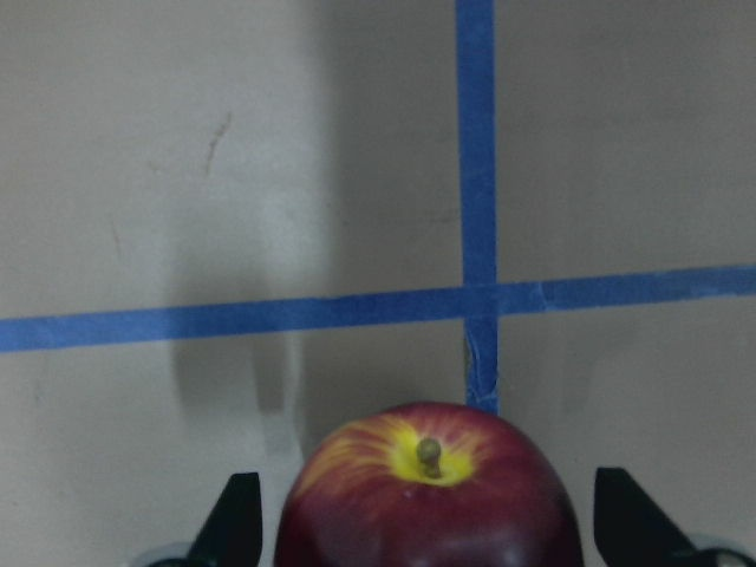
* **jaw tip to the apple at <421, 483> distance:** 2 cm
